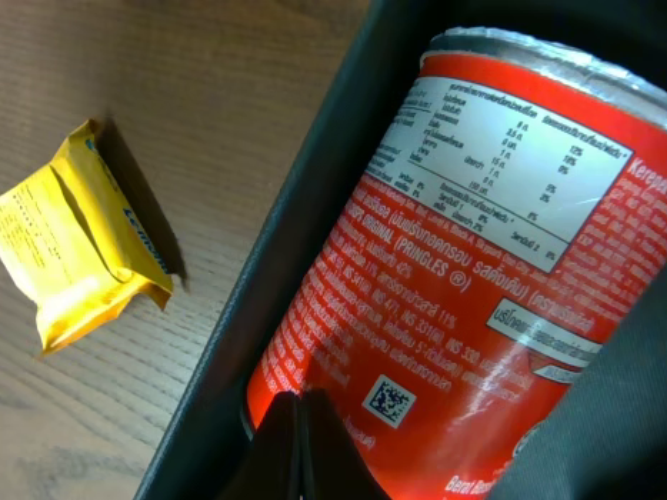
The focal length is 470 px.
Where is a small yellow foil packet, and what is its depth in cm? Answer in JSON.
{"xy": [66, 235], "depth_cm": 16.7}
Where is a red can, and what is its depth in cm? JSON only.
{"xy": [549, 172], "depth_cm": 8.4}
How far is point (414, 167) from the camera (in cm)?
9.4
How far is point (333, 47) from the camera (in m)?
0.16
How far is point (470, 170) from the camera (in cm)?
8.8
